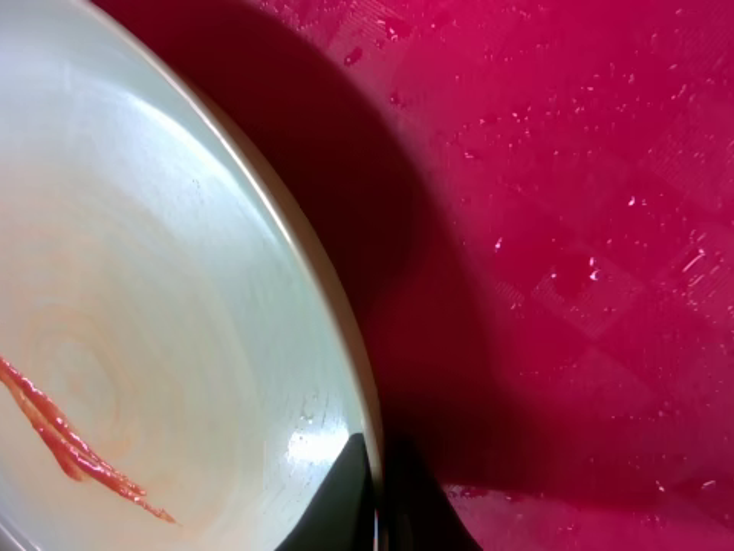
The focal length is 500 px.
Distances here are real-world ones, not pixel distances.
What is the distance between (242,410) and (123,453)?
0.044m

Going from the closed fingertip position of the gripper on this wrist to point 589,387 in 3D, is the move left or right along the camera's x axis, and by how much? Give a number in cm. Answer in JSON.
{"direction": "right", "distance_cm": 3.6}

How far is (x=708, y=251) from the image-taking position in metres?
0.072

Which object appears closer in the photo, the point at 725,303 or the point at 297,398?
the point at 725,303

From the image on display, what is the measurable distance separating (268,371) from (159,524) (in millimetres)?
61

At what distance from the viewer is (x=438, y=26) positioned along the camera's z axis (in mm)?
79

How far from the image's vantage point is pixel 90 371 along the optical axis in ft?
0.423

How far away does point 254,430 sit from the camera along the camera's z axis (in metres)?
0.110

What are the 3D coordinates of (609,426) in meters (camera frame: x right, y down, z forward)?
(0.042, 0.026, 0.084)

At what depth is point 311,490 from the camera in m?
0.108

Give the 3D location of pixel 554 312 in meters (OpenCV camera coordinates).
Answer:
(0.032, 0.006, 0.083)

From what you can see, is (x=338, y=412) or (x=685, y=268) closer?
(x=685, y=268)

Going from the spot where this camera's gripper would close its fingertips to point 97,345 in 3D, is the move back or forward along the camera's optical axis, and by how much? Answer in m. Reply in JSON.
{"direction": "forward", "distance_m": 0.031}

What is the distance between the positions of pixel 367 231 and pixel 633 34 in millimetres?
52

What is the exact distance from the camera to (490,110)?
79 mm

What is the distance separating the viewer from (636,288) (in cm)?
7.7

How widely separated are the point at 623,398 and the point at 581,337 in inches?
0.49

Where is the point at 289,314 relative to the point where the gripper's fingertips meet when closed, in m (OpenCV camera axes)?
(-0.018, -0.027, 0.003)

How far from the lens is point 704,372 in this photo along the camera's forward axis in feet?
0.250

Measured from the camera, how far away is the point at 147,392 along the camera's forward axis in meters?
0.122

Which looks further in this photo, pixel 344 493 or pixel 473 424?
pixel 473 424

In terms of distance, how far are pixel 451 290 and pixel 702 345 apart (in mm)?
40

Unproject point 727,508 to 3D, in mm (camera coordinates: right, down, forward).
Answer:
(60, 39, 80)

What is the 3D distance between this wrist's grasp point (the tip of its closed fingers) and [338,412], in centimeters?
1.1
